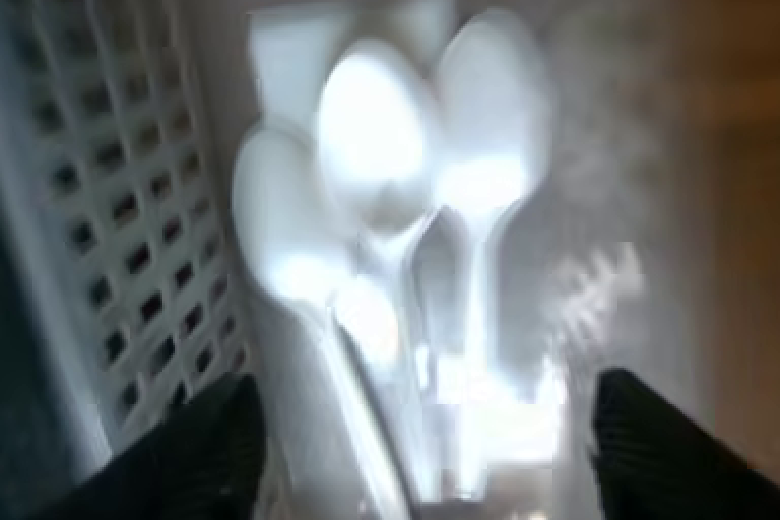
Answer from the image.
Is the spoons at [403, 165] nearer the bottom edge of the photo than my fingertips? No.
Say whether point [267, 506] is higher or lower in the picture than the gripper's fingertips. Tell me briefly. Point [267, 506] is lower in the picture.
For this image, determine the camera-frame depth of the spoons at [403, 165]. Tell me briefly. It's 20.8 centimeters away.
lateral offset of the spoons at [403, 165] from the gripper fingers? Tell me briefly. Maybe 0.5 centimeters left.
